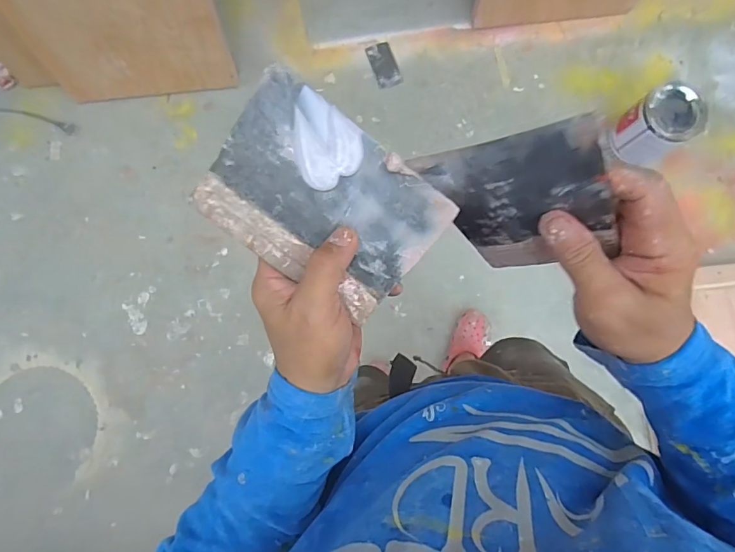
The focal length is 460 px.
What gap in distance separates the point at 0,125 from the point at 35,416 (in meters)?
0.90

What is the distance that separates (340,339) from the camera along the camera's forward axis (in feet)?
0.89

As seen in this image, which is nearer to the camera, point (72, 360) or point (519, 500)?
point (519, 500)

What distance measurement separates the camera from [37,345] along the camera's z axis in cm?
129.0

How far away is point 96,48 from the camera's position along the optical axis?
121.3cm

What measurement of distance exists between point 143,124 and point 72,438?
929mm

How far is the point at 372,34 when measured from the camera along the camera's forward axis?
1439mm

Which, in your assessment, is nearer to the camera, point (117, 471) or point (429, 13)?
point (117, 471)

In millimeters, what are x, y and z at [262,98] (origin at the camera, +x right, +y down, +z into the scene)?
(-63, -106, 270)

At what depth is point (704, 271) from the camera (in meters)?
1.29

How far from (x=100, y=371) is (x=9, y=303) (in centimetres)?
32.3

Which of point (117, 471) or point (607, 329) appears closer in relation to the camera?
point (607, 329)

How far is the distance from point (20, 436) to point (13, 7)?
44.87 inches

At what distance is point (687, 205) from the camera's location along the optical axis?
4.488 feet

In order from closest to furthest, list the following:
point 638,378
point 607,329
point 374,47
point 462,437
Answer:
1. point 607,329
2. point 638,378
3. point 462,437
4. point 374,47

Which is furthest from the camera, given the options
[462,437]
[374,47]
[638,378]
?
[374,47]

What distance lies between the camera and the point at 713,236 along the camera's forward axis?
1380mm

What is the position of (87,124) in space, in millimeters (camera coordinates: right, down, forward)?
(-847, -456, 1355)

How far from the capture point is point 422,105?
55.89 inches

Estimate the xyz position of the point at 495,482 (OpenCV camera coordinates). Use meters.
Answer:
(0.079, 0.127, 0.283)

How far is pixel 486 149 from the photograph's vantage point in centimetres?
24.3

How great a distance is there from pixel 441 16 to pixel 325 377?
1461mm

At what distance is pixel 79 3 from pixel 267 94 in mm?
1221
